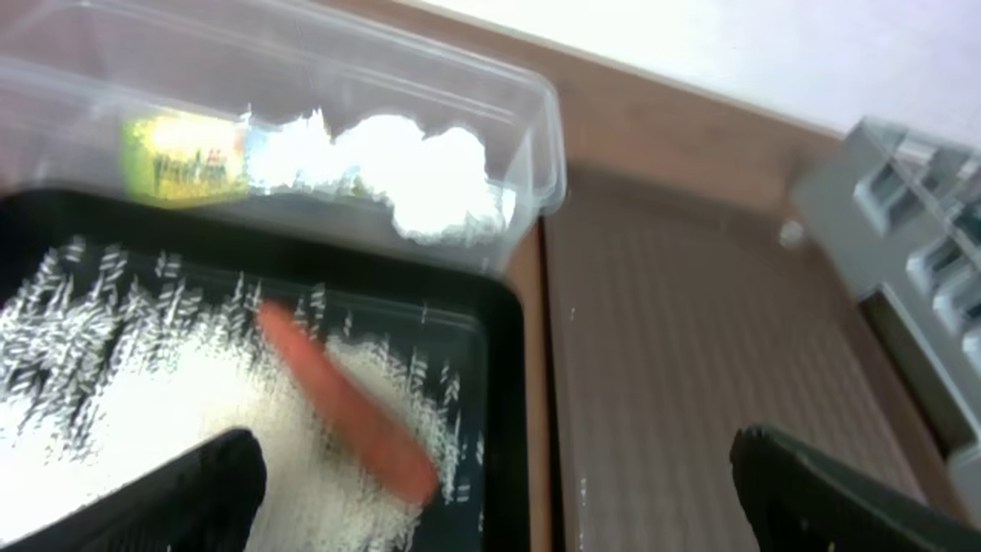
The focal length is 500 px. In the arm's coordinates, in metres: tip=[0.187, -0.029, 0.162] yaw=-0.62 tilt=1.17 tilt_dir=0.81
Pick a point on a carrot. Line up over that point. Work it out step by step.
Carrot: at (390, 453)
Going straight down, the gripper lands: below the picture
Gap right in the picture ≈ -0.002 m
Gap up in the picture ≈ 0.048 m
Picture right, in the arm's axes = (cos(yaw), sin(yaw)) = (cos(-0.62), sin(-0.62)) = (0.814, -0.581)
Picture up, in the arm's axes = (-sin(yaw), cos(yaw)) = (0.581, 0.814)
Move = gap right × picture right + gap up × picture up = -0.002 × (0.814, -0.581) + 0.048 × (0.581, 0.814) = (0.026, 0.040) m
Goal = tip + move = (0.187, -0.029) + (0.026, 0.040) = (0.213, 0.011) m
Distance to move = √(0.026² + 0.040²) = 0.048 m
Lined up to begin with (within 0.02 m)? 0.048 ≥ 0.02, so no
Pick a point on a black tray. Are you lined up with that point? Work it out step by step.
Black tray: at (448, 312)
Going straight down, the gripper lands: below the picture
Gap right in the picture ≈ 0.025 m
Gap up in the picture ≈ 0.151 m
Picture right, in the arm's axes = (cos(yaw), sin(yaw)) = (cos(-0.62), sin(-0.62)) = (0.814, -0.581)
Picture up, in the arm's axes = (-sin(yaw), cos(yaw)) = (0.581, 0.814)
Move = gap right × picture right + gap up × picture up = 0.025 × (0.814, -0.581) + 0.151 × (0.581, 0.814) = (0.108, 0.108) m
Goal = tip + move = (0.187, -0.029) + (0.108, 0.108) = (0.295, 0.079) m
Distance to move = √(0.108² + 0.108²) = 0.153 m
Lined up (within 0.02 m)? 0.153 ≥ 0.02, so no
